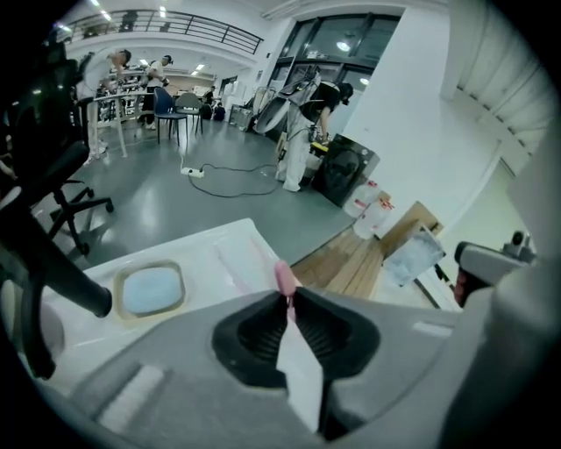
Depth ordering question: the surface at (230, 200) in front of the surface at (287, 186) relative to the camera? Yes
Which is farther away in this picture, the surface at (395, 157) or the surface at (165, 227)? The surface at (395, 157)
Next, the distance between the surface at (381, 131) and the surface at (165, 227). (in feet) 9.6 feet
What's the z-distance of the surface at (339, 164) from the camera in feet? 5.3 feet
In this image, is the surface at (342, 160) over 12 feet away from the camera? No
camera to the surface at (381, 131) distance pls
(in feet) 5.4 feet
